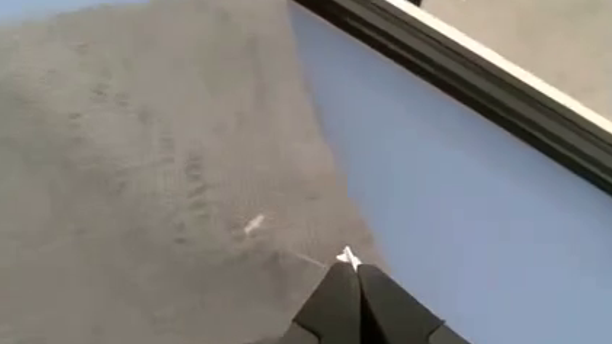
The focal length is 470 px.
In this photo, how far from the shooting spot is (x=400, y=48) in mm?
265

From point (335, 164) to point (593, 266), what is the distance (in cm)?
13.8

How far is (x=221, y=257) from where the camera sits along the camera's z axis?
216 mm

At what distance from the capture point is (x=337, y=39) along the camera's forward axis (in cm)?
27.7

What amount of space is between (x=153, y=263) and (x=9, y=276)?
6.5cm

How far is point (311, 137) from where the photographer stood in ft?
0.810

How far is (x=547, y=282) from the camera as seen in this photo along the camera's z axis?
0.228m

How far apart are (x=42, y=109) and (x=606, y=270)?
11.62 inches

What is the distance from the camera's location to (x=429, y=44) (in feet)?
0.842

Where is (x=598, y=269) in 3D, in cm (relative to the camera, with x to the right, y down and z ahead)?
(14.5, 4.8, 23.1)

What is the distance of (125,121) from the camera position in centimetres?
24.1

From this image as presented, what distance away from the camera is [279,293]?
21.1cm

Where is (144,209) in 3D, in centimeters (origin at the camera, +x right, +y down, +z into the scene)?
(-7.6, 1.8, 22.2)

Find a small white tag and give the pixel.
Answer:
(345, 253)

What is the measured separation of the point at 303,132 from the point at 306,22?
0.074 metres
